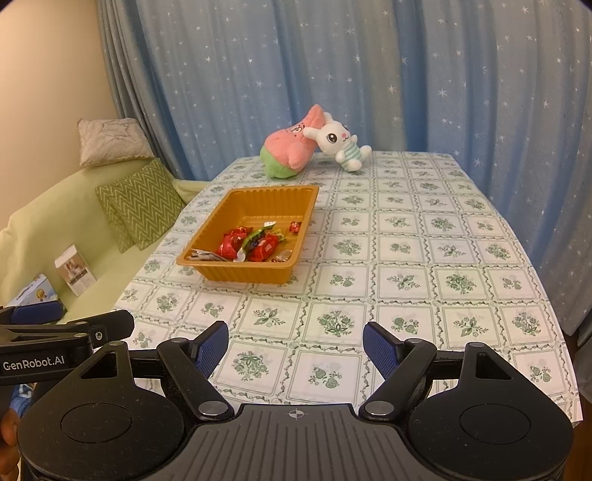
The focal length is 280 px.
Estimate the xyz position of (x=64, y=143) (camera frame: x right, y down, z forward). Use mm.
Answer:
(-1361, -605, 1183)

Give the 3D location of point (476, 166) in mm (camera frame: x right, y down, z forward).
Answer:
(692, -295, 910)

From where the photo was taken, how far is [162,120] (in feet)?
4.633

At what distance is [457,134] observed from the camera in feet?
2.781

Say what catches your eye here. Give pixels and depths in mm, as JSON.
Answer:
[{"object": "tray", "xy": [247, 272], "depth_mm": 464}]

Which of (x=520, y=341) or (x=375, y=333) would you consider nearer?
(x=375, y=333)

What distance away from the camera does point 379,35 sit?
0.706 m

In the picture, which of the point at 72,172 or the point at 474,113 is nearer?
the point at 474,113

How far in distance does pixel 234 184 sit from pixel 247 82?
0.559 m

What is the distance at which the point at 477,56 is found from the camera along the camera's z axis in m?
0.663

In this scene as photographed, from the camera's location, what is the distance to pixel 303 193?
624 millimetres

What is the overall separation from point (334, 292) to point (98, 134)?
1565 mm

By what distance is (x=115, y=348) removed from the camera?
0.243ft

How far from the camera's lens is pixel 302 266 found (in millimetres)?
510

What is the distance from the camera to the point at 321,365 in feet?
1.123

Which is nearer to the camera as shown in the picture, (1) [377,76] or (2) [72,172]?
(1) [377,76]

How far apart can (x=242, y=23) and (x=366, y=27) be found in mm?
524

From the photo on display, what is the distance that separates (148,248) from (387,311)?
1243 mm
